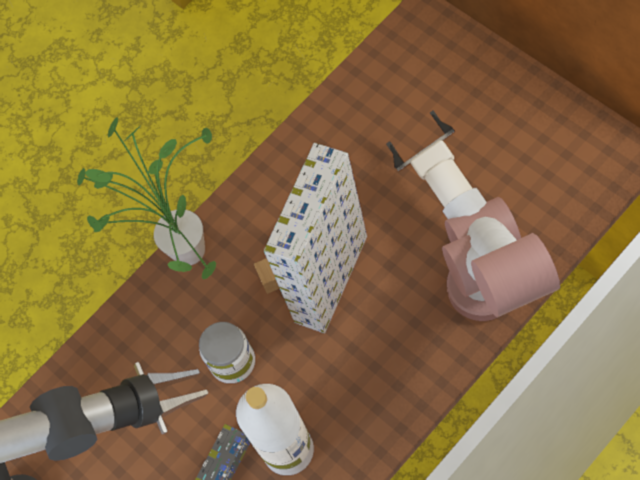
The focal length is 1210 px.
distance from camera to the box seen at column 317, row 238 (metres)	1.9
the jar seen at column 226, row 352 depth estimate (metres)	2.0
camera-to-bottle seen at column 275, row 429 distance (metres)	1.8
